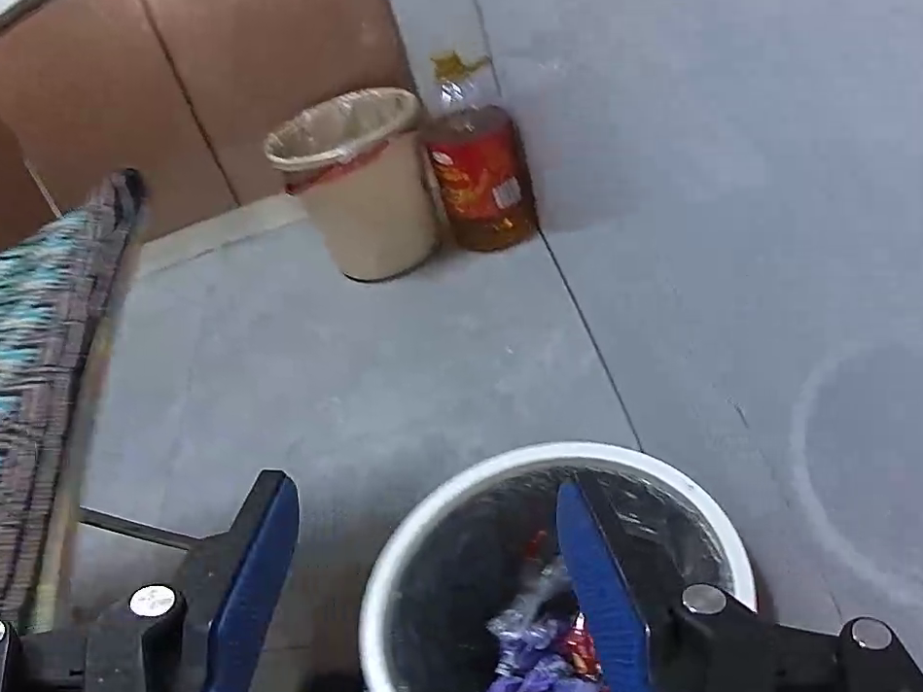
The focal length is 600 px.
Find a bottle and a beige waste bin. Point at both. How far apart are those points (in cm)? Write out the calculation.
Bottle: pixel (473, 141), depth ≈ 94.2 cm
Beige waste bin: pixel (348, 155), depth ≈ 90.2 cm
Gap across the image ≈ 20.1 cm
Depth gap = 94.2 − 90.2 = 4.0 cm
Distance = √(gap across the image² + depth gap²) = √(20.1² + 4.0²) = 20.5 cm
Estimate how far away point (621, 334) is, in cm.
66.7
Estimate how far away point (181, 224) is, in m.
1.330
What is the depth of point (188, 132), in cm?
118.0
